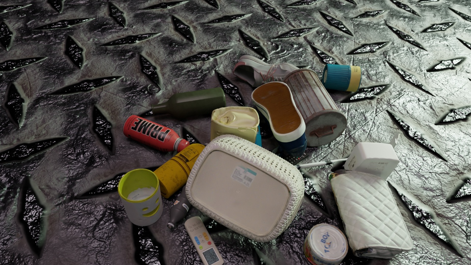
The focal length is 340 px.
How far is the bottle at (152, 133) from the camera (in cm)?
88.1
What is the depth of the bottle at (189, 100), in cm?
96.4
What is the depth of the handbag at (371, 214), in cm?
74.9
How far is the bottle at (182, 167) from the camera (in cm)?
81.6
